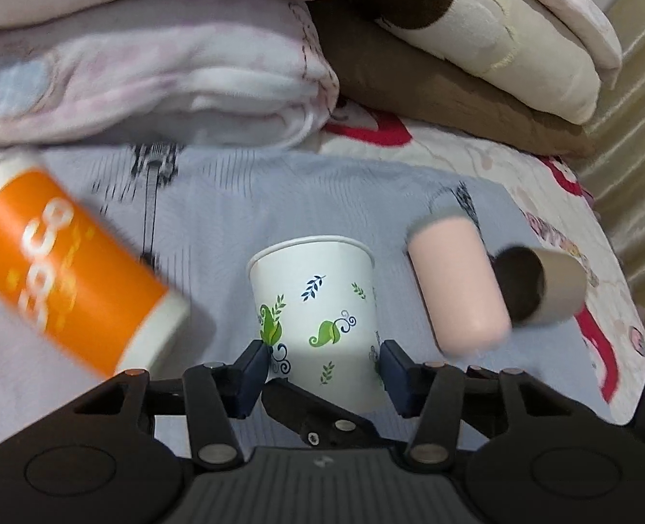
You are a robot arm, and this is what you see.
(1) Distance of the brown cup @ [538, 288] from the lens (meters)?
Solution: roughly 0.275 m
(2) the depth at the pink tumbler @ [456, 281] (meters)?
Solution: roughly 0.260 m
(3) What's the range from the camera to the grey patterned cloth @ [220, 209] (meters)?
Solution: roughly 0.266 m
(4) In this picture, how far from the camera is the orange cup @ [61, 276] (meters)?
Solution: roughly 0.134 m
(5) I'd like the distance from the camera to the spot at [126, 41]. Give it in meters.
Solution: roughly 0.192 m
